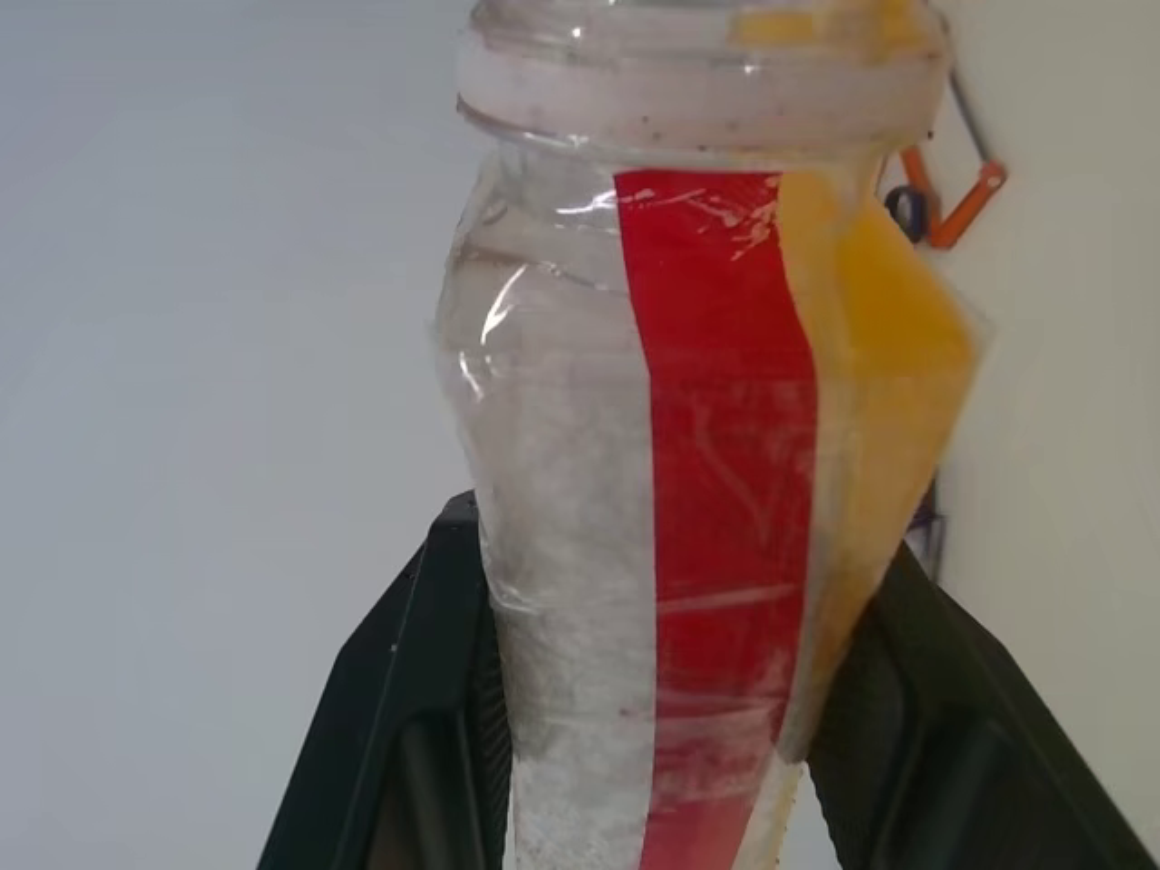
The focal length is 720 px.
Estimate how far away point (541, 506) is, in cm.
6.3
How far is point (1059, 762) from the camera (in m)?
0.061
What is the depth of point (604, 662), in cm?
6.8
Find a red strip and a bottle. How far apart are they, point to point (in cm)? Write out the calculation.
Red strip: pixel (754, 526), depth: about 6.0 cm
Bottle: pixel (695, 579), depth: about 6.2 cm
Offset across the image: about 0.7 cm
Depth offset = 6.2 - 6.0 = 0.2 cm
Total distance = sqrt(offset across the image^2 + depth offset^2) = sqrt(0.7^2 + 0.2^2) = 0.7 cm
